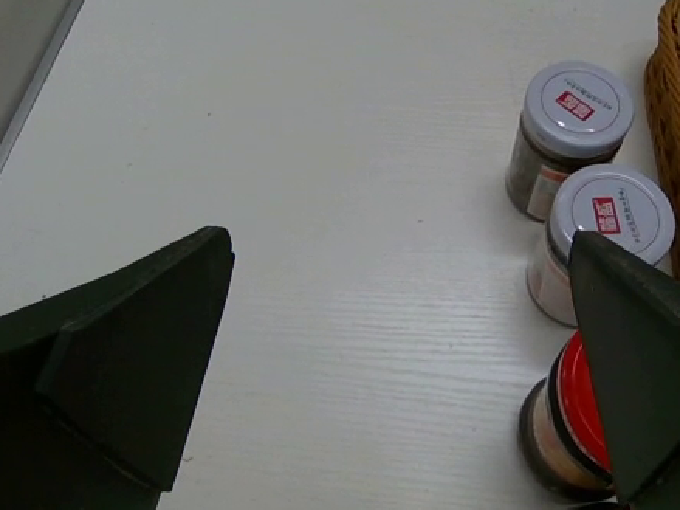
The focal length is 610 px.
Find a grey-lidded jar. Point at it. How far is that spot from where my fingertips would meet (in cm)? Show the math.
Where the fingertips would meet: at (396, 243), depth ≈ 14.9 cm
Grey-lidded jar: at (576, 115), depth ≈ 33.7 cm
Forward = object depth - fingertip depth = 33.7 - 14.9 = 18.8 cm
Right of the fingertips ≈ 9.3 cm
Down from the fingertips ≈ -5.0 cm
Straight-line distance = sqrt(forward^2 + right^2 + down^2) = sqrt(18.8^2 + 9.3^2 + (-5.0)^2) = 21.6 cm
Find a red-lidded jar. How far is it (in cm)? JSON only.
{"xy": [563, 441], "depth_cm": 24.0}
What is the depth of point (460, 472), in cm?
33.2
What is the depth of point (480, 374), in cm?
35.9
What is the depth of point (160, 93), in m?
0.470
